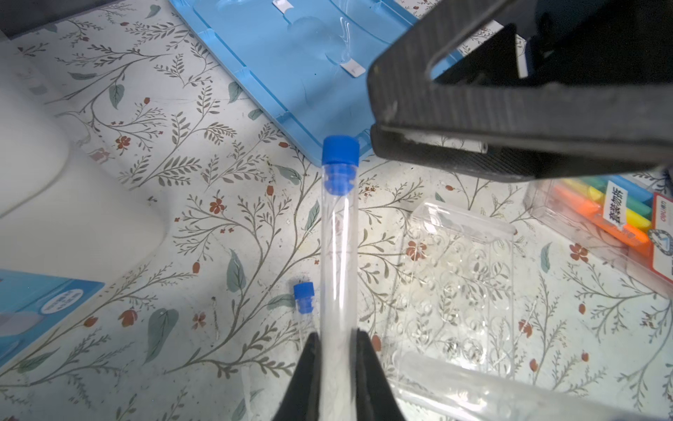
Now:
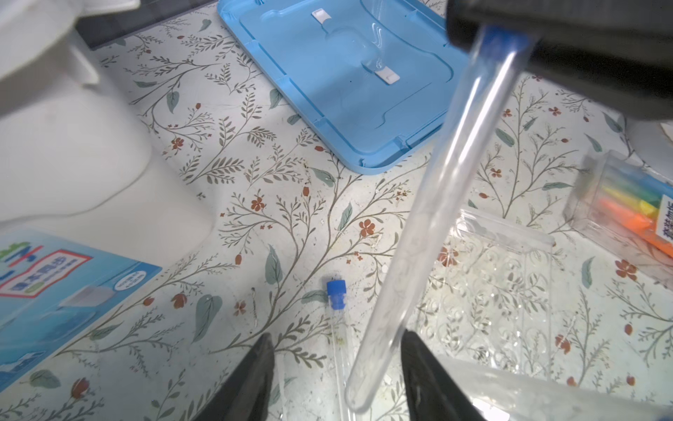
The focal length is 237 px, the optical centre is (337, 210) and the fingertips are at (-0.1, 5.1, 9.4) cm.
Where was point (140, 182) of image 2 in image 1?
[55, 188]
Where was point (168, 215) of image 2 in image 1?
[103, 224]
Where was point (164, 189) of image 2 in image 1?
[93, 194]
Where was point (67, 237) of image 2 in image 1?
out of view
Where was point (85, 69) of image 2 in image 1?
out of view
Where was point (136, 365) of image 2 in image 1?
[76, 396]
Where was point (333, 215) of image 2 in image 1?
[300, 215]
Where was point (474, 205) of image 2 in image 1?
[441, 197]
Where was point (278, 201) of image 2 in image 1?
[239, 202]
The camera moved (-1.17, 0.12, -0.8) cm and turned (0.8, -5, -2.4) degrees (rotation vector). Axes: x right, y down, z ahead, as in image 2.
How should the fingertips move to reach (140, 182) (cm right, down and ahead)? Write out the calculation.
Same point in image 1: (55, 188)
Lens distortion: small
With the camera's turn undone = (55, 188) rotated by (-0.8, 5, 2.4) degrees = (102, 183)
Shift in x = 102 - 140 = -38 px
Pixels from centre = 102 - 337 = -235 px
Depth = (focal length * move right - pixels from centre * move ahead) / shift = (237 * (-1.17) - (-235) * (-0.8)) / (-38) = (-277.29 - 188) / (-38) = -465.29 / (-38) = 12.2 cm
Right of the camera = (x - centre x) * depth / focal length = (140 - 337) * 12.2 / 237 = -10.1 cm
Down from the camera = (y - centre y) * depth / focal length = (182 - 210) * 12.2 / 237 = -1.4 cm
Offset = (right, down, depth) - fingertips = (-10.1, -1.4, 12.2) - (-0.1, 5.1, 9.4) = (-10.0, -6.5, 2.8) cm
Between the fingers? no
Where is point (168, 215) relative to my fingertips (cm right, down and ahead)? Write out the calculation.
Same point in image 1: (103, 224)
Lens distortion: small
With the camera's turn undone = (103, 224) rotated by (-0.8, 5, 2.4) degrees = (140, 217)
Shift in x = 140 - 168 = -28 px
Pixels from centre = 140 - 337 = -197 px
Depth = (focal length * move right - pixels from centre * move ahead) / shift = (237 * (-1.17) - (-197) * (-0.8)) / (-28) = (-277.29 - 157.6) / (-28) = -434.89 / (-28) = 15.5 cm
Right of the camera = (x - centre x) * depth / focal length = (168 - 337) * 15.5 / 237 = -11.1 cm
Down from the camera = (y - centre y) * depth / focal length = (215 - 210) * 15.5 / 237 = 0.3 cm
Offset = (right, down, depth) - fingertips = (-11.1, 0.3, 15.5) - (-0.1, 5.1, 9.4) = (-11.0, -4.8, 6.1) cm
Between the fingers? no
